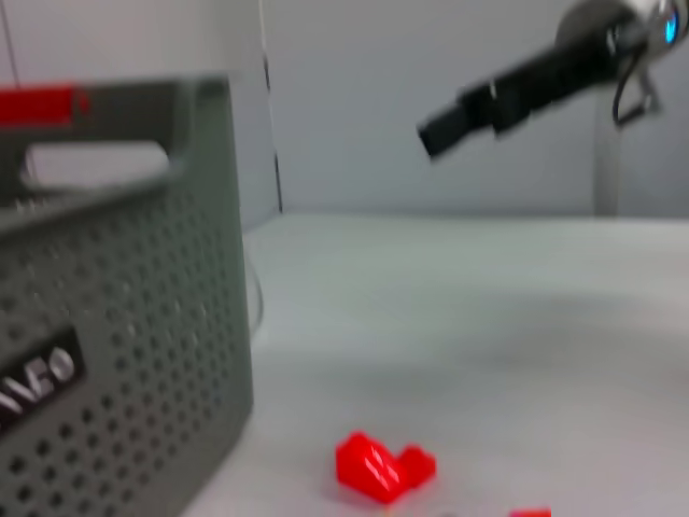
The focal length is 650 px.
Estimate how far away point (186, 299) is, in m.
0.286
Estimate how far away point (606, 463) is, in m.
0.314
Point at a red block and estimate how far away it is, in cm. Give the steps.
Position in the image: (367, 467)
Edge pixels: (336, 449), (407, 489)
Size in pixels = sqrt((407 - 336)**2 + (489 - 449)**2) = 81 px
Physical size ~ 3.7 cm
Depth = focal length * physical size / size in pixels = 650 * 3.7 / 81 = 29.7 cm
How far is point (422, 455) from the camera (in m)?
0.310
